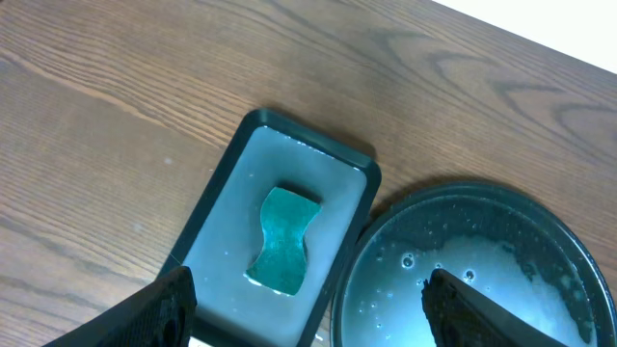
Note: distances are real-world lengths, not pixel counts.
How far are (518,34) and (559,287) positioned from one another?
0.379 m

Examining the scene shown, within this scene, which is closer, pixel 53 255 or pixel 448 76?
pixel 53 255

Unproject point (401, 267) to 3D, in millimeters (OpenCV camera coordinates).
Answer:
(116, 120, 400)

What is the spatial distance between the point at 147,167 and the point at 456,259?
42.3 cm

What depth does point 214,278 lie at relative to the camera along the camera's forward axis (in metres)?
0.385

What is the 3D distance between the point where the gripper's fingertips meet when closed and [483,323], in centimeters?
4.8

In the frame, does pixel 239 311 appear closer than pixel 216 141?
Yes

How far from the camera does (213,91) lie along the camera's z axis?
0.437m

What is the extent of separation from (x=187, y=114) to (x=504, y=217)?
0.455 m

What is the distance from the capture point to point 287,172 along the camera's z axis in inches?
16.47

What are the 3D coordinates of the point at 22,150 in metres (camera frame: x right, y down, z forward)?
(-0.375, -0.030, 0.403)

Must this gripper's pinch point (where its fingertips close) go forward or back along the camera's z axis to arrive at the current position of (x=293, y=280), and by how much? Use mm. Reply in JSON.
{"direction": "forward", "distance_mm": 268}

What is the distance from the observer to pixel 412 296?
39.4 cm

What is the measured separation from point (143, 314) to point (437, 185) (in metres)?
0.404

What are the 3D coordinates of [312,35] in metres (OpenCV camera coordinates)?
(0.003, -0.206, 0.465)

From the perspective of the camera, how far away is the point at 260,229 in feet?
1.313

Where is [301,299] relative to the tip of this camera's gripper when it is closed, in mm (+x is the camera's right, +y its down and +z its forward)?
(-11, 122, 292)

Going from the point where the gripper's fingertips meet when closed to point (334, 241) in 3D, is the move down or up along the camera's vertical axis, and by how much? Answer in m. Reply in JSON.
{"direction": "down", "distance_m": 0.053}

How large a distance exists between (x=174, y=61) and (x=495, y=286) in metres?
0.532

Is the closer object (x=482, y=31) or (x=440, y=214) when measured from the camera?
(x=440, y=214)

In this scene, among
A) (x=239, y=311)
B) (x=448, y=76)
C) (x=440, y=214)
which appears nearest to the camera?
(x=239, y=311)

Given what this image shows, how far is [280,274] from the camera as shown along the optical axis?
36.3 cm

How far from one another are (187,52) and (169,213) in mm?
230

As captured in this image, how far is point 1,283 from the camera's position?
14.59 inches

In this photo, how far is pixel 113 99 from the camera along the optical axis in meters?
0.425

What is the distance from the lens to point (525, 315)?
397 millimetres

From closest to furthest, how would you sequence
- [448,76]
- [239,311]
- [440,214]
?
[239,311], [440,214], [448,76]
